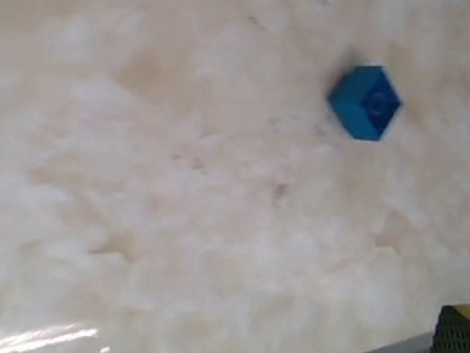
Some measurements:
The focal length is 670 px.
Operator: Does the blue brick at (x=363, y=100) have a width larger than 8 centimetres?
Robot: no
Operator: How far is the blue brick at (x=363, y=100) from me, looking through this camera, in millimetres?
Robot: 375
